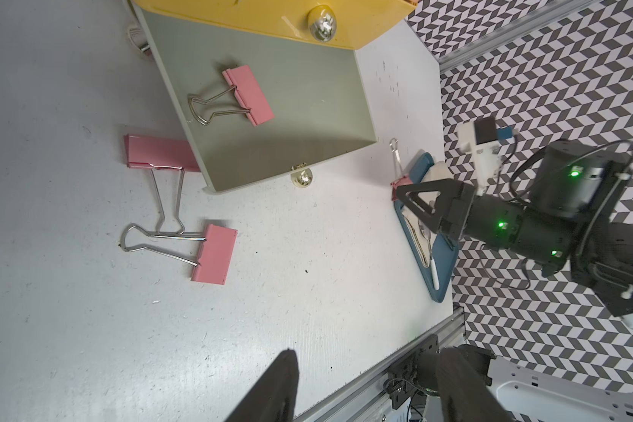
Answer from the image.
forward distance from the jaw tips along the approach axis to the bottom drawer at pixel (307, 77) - 0.27 meters
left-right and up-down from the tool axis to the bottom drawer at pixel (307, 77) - left by 0.05 meters; up by 0.08 meters
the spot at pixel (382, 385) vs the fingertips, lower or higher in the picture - lower
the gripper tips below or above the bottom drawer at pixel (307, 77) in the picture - below
